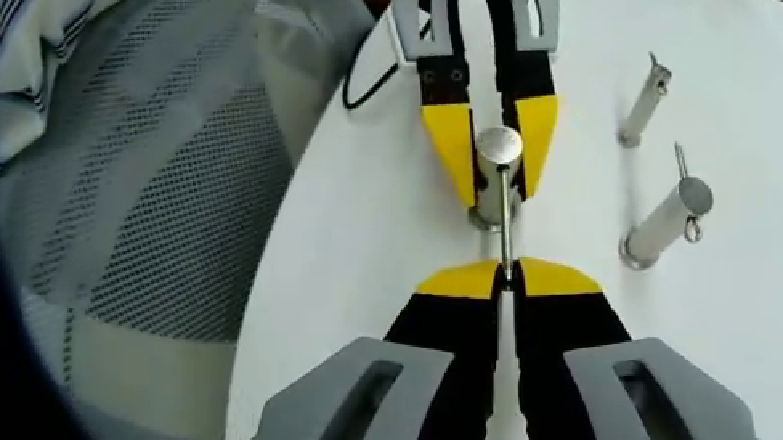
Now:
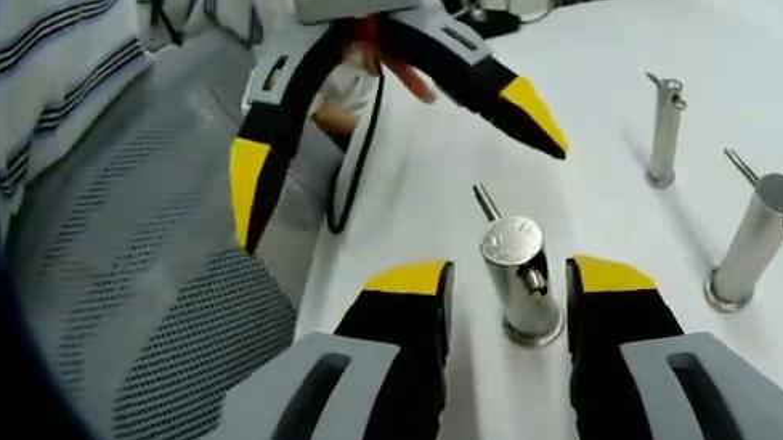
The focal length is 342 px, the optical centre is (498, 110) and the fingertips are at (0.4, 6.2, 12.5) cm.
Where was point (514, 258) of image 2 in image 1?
[497, 157]
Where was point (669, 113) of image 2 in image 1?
[652, 93]
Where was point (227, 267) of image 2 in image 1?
[248, 104]
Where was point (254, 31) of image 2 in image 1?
out of view
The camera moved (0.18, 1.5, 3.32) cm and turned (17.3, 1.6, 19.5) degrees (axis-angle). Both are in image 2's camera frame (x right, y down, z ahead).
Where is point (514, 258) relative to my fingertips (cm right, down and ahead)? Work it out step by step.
In image 1: (497, 157)
Lens distortion: small
Corrected for the turn = (497, 157) rotated by (-17.3, -1.6, -19.5) degrees = (523, 267)
Disparity in x = 523 - 514 = 9 px, too small to triangulate
Estimated depth: about 8.8 cm
Right of the camera: about 0.4 cm
Down from the camera: about 4.0 cm
From the fingertips = (right, down, depth) - fingertips = (0.4, 4.0, 8.8) - (0.4, 6.2, 12.5) = (0.0, -2.2, -3.7) cm
Between the fingers? no
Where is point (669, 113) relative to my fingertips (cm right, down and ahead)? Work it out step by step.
In image 1: (652, 93)
Lens distortion: too large to triangulate
Estimated depth: about 15.4 cm
Right of the camera: about 8.4 cm
Down from the camera: about 0.1 cm
From the fingertips = (right, down, depth) - fingertips = (8.4, 0.1, 15.4) - (0.4, 6.2, 12.5) = (8.0, -6.1, 2.9) cm
Between the fingers? no
